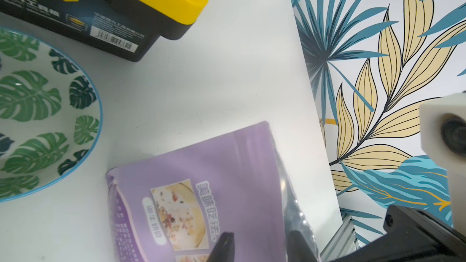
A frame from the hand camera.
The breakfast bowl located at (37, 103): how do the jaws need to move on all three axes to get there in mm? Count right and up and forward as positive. [-211, 21, 115]
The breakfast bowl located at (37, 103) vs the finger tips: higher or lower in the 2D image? higher
